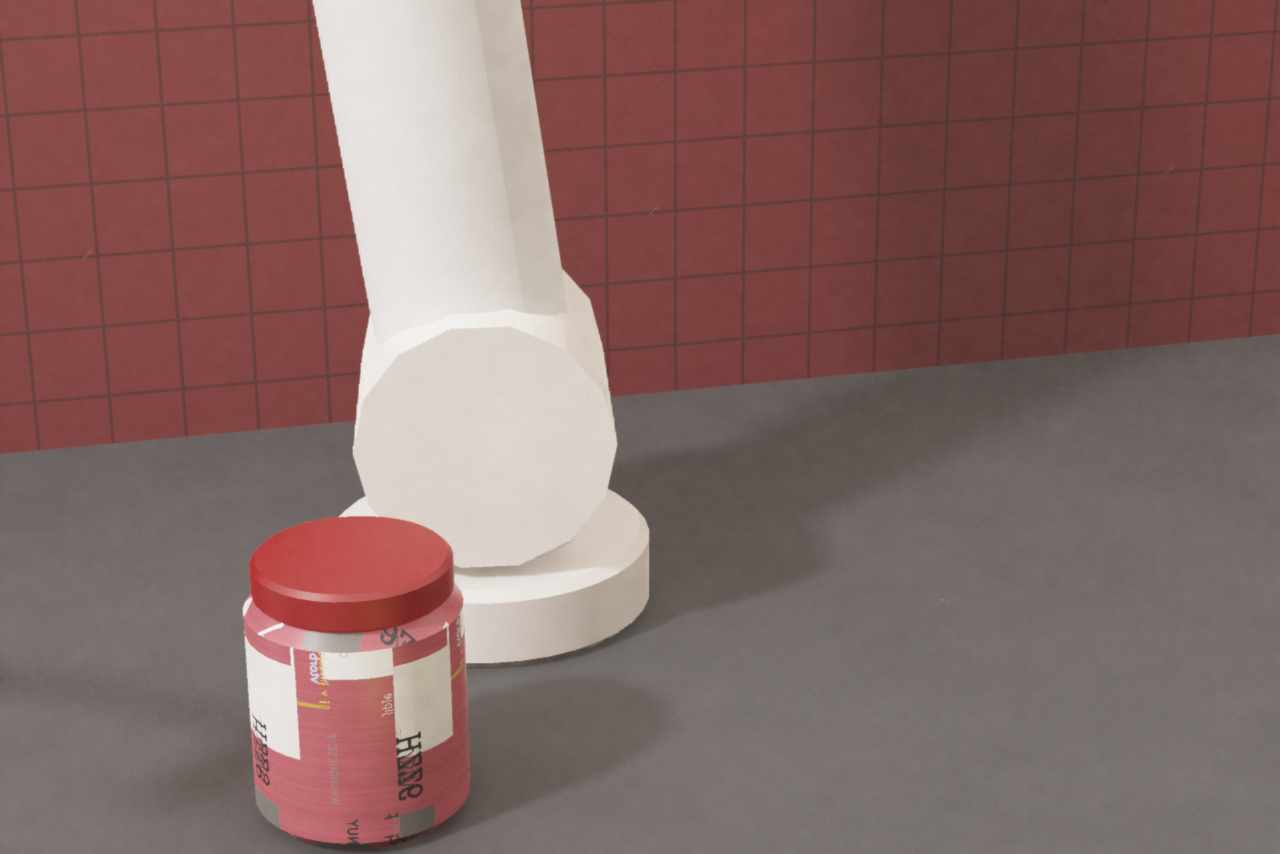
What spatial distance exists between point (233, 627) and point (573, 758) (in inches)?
7.45

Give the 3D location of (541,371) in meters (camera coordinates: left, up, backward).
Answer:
(0.039, 0.022, -1.064)

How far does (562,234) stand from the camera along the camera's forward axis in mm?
1355

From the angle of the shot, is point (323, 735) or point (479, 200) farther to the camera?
point (479, 200)

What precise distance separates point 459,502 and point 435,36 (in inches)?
7.45

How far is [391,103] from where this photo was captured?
3.415 feet

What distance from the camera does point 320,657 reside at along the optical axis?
931 millimetres

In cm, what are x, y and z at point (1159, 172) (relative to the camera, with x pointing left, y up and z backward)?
(-27.8, 13.6, -142.5)

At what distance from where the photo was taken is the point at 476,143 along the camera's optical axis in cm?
105.0

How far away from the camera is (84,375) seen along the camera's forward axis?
132.1cm

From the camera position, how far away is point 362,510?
116.7 centimetres

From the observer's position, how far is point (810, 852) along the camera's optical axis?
37.86 inches

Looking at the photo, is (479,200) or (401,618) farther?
(479,200)

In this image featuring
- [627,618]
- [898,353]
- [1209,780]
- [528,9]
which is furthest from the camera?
[898,353]

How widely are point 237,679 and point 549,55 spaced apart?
386 millimetres

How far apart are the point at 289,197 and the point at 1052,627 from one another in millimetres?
440

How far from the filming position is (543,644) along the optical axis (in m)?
1.099
